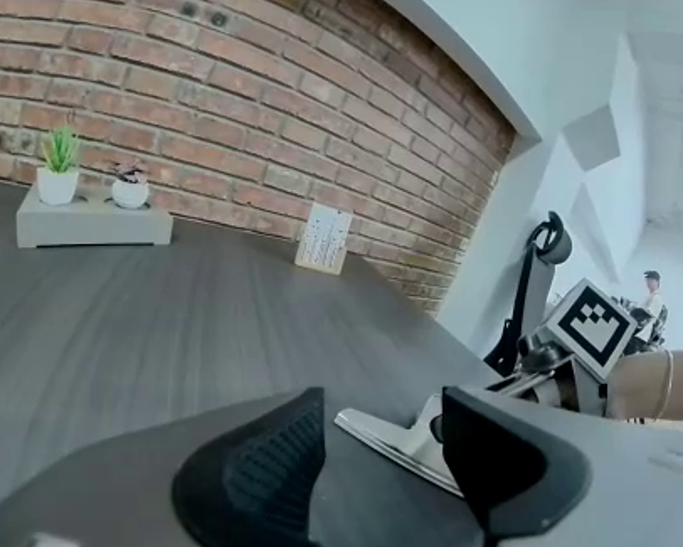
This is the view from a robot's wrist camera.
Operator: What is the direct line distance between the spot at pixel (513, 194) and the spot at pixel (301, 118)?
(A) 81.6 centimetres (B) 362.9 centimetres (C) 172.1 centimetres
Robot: A
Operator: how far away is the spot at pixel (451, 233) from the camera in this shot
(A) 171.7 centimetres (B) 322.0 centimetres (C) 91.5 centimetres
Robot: C
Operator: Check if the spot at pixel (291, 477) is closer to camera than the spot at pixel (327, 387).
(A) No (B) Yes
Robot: B
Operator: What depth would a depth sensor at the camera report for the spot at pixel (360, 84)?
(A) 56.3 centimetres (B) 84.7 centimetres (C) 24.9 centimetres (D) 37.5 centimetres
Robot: A
